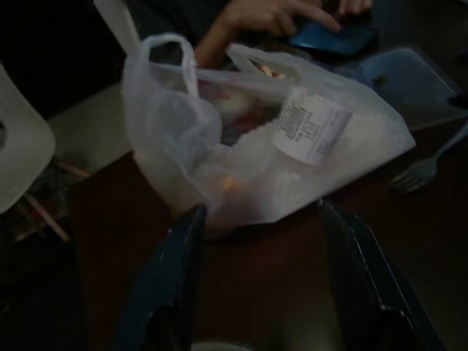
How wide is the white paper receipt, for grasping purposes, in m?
0.055
